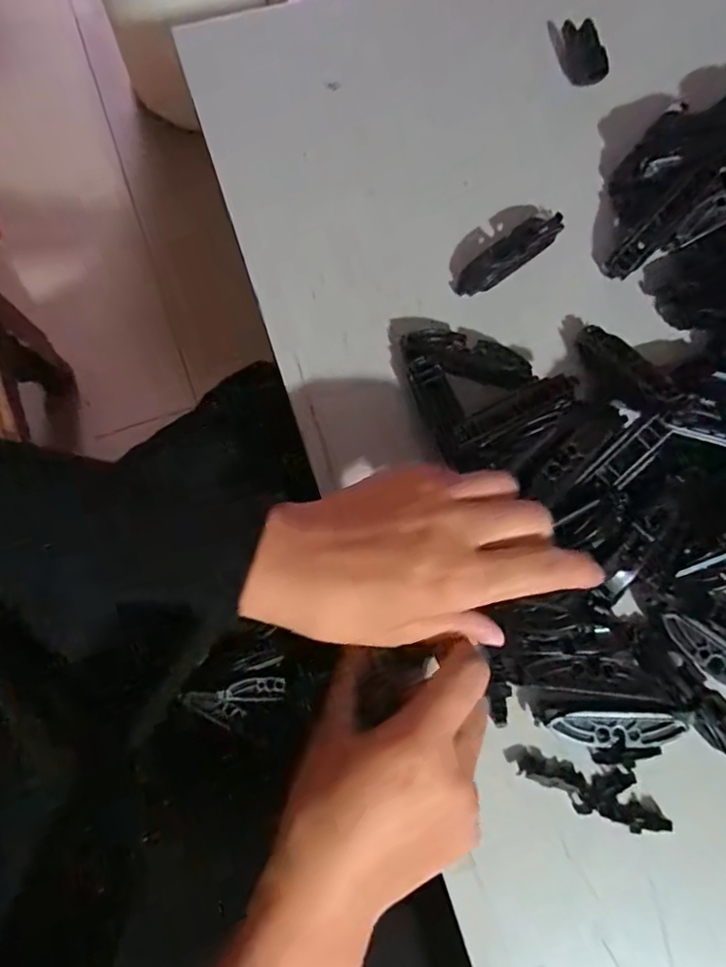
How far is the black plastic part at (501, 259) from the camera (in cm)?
35.6
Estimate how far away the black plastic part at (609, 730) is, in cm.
30.4
